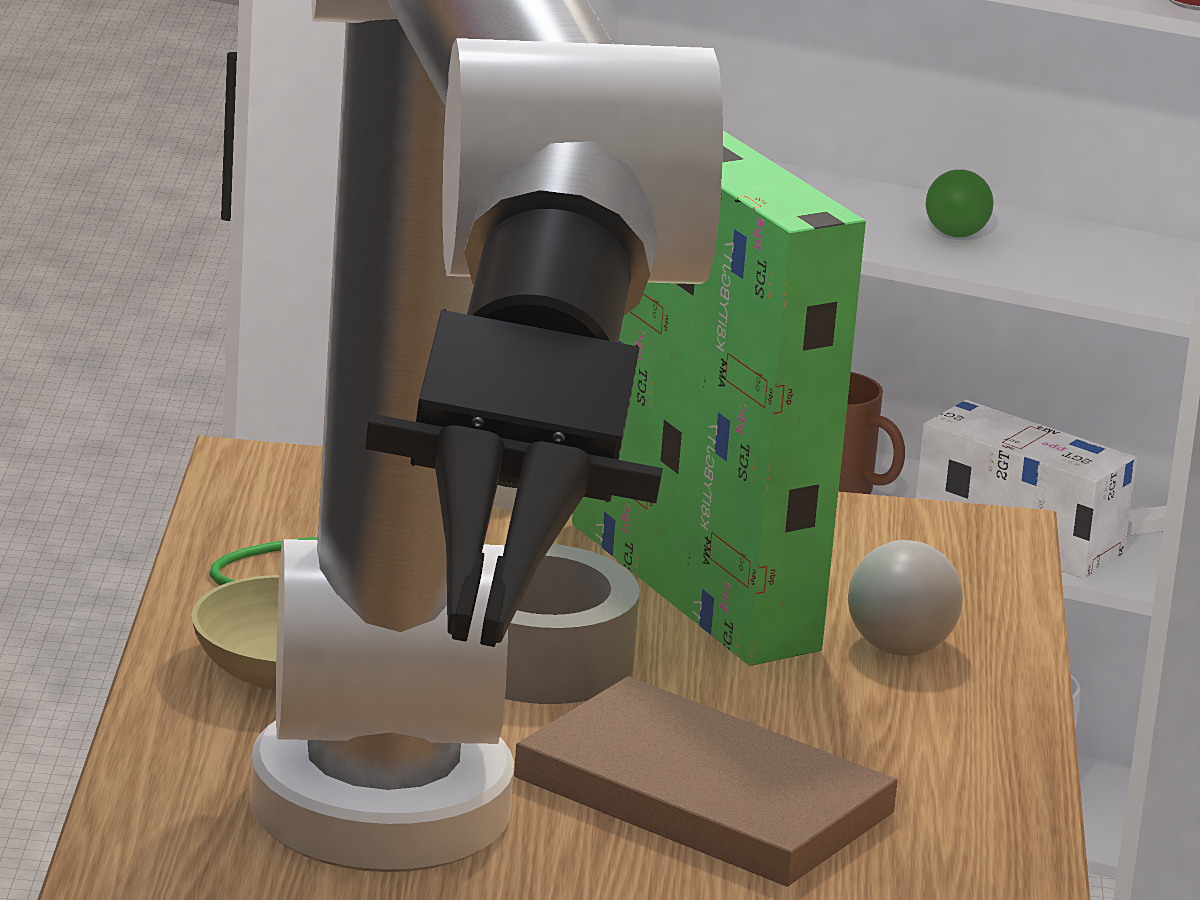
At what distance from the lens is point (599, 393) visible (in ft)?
6.028

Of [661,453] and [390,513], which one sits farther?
[661,453]

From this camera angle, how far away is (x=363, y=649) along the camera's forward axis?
2260mm

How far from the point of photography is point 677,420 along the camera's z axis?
100.99 inches

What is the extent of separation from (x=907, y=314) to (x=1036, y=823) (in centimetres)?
148.7

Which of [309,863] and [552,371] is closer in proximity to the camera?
[552,371]

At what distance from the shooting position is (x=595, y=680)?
248.4cm

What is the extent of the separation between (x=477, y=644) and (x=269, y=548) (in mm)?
388

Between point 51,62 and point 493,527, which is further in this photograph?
point 51,62

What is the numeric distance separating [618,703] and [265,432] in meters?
1.141

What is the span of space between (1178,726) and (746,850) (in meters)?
1.101

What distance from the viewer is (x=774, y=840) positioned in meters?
2.311

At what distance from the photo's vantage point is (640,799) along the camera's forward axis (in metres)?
2.350

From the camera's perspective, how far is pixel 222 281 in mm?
4843

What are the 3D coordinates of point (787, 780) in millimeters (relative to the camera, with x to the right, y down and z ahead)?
(101, 178, 2372)

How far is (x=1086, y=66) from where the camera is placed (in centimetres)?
370.4

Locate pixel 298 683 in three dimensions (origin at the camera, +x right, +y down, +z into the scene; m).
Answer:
(-0.154, 0.120, 2.260)
